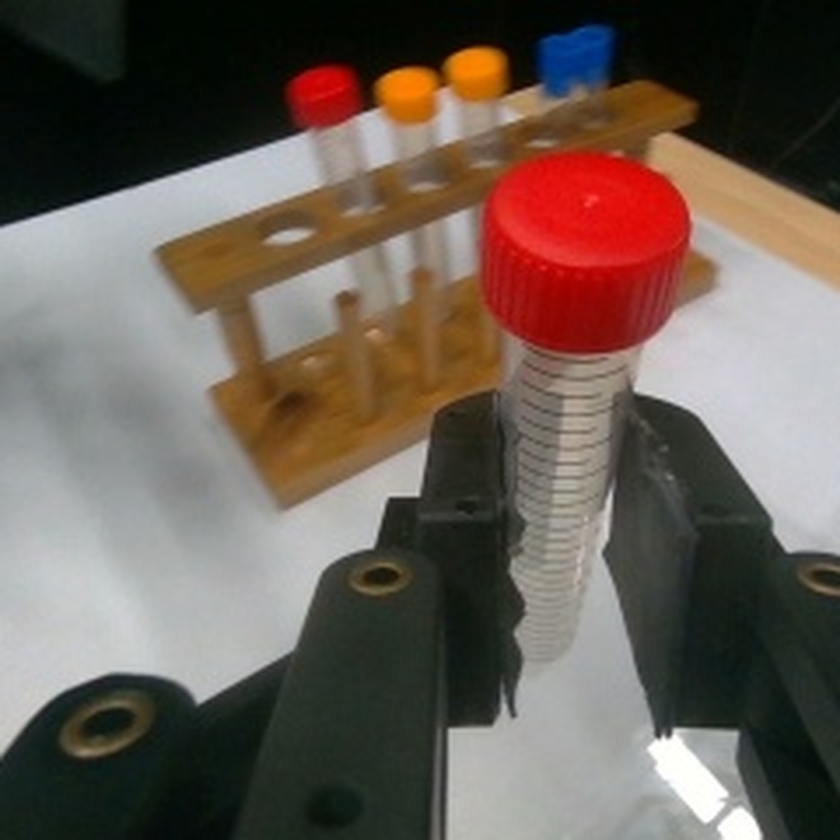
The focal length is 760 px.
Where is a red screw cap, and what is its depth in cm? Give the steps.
Position in the image: (586, 222)
Edge pixels: (484, 253), (684, 253)
Size in pixels = 684 - 484 = 200 px
Real size ≈ 1.6 cm
Depth = focal length · real size / size in pixels = 760 · 1.6 / 200 = 6.1 cm
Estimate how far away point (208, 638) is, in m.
0.255
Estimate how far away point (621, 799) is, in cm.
21.8
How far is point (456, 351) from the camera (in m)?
0.331
